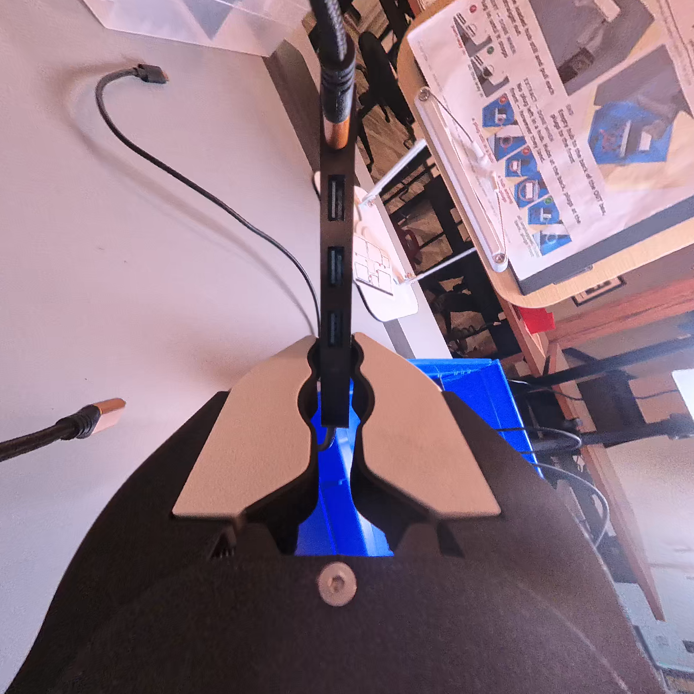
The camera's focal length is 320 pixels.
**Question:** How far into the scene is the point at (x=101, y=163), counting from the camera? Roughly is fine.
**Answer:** Roughly 22 centimetres.

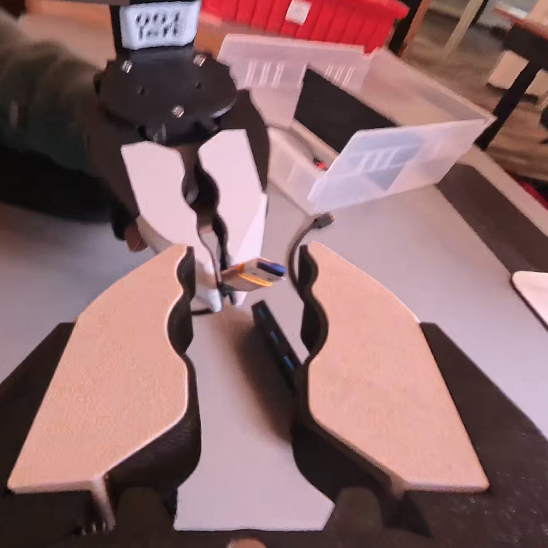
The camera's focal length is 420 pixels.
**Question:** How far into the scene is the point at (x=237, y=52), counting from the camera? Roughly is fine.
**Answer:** Roughly 48 centimetres.

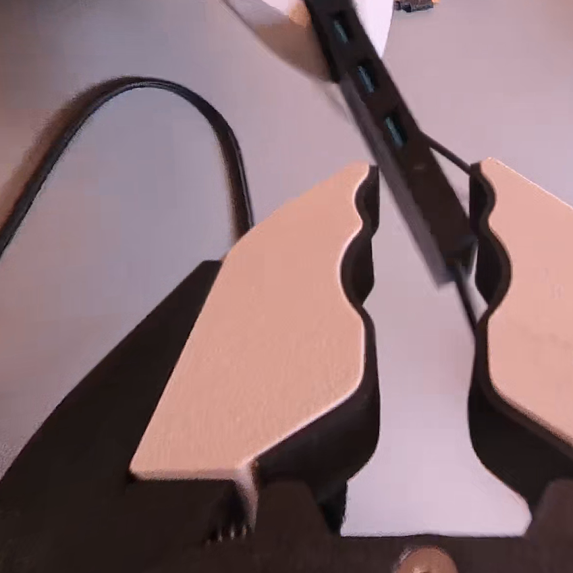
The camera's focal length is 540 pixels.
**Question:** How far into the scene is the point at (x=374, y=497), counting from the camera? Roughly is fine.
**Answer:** Roughly 20 centimetres.

